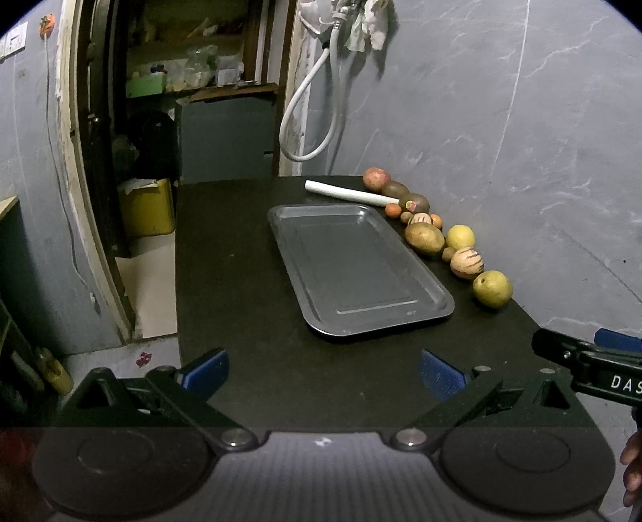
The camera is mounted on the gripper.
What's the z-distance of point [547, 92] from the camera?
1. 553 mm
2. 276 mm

2.

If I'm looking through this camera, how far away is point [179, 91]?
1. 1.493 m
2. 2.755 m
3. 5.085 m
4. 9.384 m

1.

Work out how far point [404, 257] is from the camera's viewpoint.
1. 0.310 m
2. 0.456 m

2.

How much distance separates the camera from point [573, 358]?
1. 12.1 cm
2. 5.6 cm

1.

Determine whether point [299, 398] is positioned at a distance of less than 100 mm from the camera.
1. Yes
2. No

2.

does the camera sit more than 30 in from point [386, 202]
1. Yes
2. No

2.

